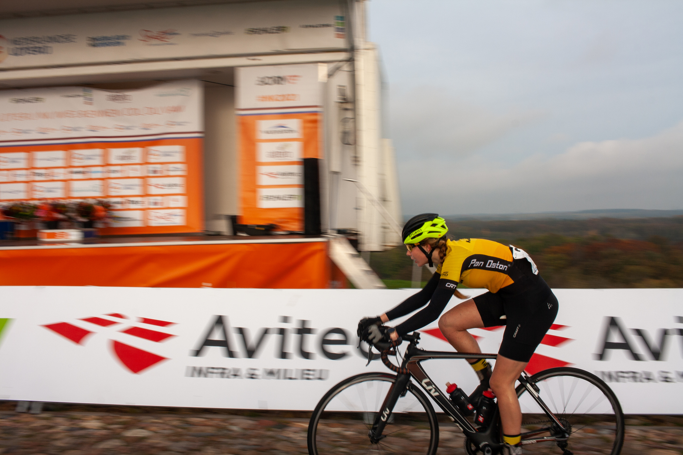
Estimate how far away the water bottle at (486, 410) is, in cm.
268.9
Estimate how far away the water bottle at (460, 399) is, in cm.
271.1
